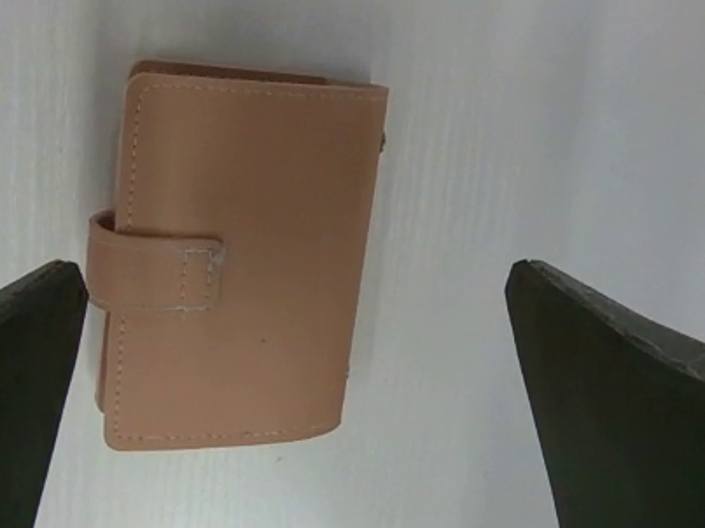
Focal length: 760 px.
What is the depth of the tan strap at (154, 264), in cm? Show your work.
Physical size: about 3.4 cm
Opposite edges: (88, 259), (221, 270)
Size in the image = sqrt((221 - 88)^2 + (270 - 259)^2) = 133 px
Depth = focal length * physical size / size in the image = 760 * 3.4 / 133 = 19.4 cm
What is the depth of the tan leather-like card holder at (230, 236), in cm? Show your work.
Physical size: about 7.5 cm
Opposite edges: (89, 245), (360, 283)
Size in the image = sqrt((360 - 89)^2 + (283 - 245)^2) = 274 px
Depth = focal length * physical size / size in the image = 760 * 7.5 / 274 = 20.8 cm
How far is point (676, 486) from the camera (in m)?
0.08
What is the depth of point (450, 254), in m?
0.25
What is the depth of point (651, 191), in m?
0.27
